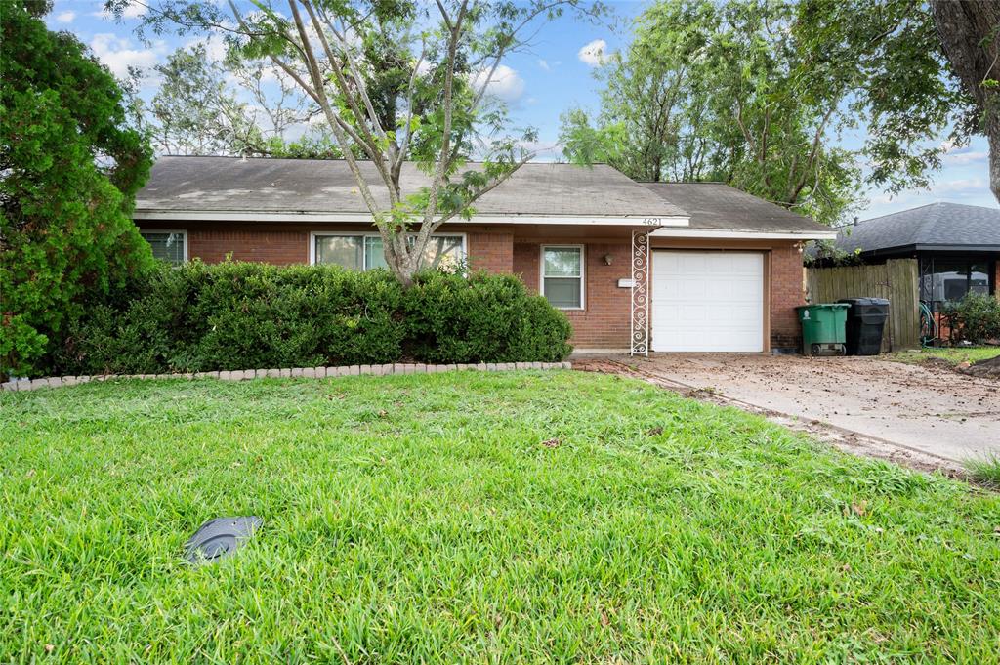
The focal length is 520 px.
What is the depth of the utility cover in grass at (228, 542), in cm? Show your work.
Opposite edges: (184, 549), (263, 522)
Real span ≈ 33.4 cm
Apparent span = √((263 − 184)² + (549 − 522)²) = 83 px
Depth = focal length × real span / apparent span = 520 × 33.4 / 83 = 209.3 cm
